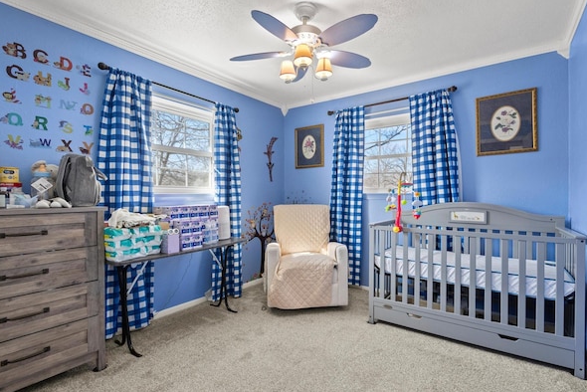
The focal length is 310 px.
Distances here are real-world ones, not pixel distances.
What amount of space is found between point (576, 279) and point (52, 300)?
3.06m

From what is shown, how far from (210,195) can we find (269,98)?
5.01 ft

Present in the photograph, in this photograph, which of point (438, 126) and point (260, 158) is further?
point (260, 158)

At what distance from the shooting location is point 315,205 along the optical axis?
11.4 feet

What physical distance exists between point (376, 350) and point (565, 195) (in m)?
1.98

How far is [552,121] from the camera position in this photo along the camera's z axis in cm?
257

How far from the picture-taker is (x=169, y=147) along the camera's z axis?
296 cm

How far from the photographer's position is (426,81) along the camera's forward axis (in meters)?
3.20

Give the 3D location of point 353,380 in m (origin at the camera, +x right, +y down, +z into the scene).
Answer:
(0.35, 1.08, 1.84)

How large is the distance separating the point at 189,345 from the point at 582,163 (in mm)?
2985

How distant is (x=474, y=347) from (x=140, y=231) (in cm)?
250

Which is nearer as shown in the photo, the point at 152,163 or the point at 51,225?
the point at 51,225

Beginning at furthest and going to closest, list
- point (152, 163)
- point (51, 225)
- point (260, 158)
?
1. point (260, 158)
2. point (152, 163)
3. point (51, 225)

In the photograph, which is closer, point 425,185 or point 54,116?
point 54,116

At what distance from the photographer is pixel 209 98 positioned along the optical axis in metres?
3.24

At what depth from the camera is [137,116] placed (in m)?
2.52

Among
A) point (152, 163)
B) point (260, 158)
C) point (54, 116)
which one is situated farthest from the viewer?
point (260, 158)

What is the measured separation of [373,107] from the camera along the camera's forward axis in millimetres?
3560

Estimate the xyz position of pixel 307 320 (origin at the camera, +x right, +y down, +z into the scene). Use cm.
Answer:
(13, 108, 269)

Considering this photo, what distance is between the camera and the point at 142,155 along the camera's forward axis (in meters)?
2.56

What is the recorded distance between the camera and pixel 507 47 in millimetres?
2589

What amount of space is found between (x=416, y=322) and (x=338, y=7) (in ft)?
7.78

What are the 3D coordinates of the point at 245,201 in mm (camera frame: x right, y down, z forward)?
(-571, 64, 3706)
